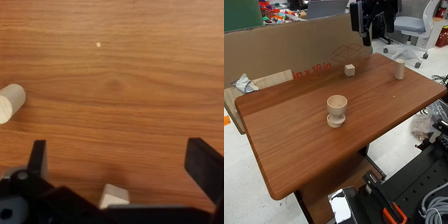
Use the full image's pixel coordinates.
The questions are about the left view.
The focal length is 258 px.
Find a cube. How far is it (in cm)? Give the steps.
Position in the image: (115, 196)
Edges: (100, 196), (128, 192)
Apparent size = √((128 - 100)² + (196 - 192)²) = 28 px
Real size ≈ 3.5 cm
Distance from the camera = focal length × real size / apparent size = 258 × 3.5 / 28 = 32.2 cm
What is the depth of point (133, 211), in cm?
9.5
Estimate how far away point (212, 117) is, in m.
0.300
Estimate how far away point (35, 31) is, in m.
0.316
